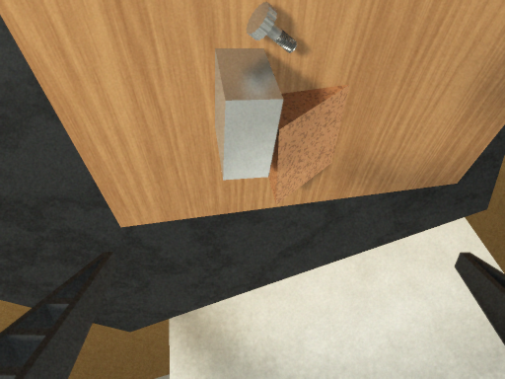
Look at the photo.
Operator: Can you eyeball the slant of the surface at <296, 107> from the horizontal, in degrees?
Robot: approx. 90°
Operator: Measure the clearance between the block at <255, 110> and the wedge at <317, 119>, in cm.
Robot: approx. 0.6cm
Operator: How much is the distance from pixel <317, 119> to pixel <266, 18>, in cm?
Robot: approx. 8.4cm
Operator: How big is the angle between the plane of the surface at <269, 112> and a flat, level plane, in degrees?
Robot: approx. 0°
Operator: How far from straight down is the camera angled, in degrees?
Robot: approx. 52°
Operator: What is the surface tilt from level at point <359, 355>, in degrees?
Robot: approx. 90°
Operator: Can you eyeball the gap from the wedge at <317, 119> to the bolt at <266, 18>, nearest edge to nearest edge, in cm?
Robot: approx. 3.6cm
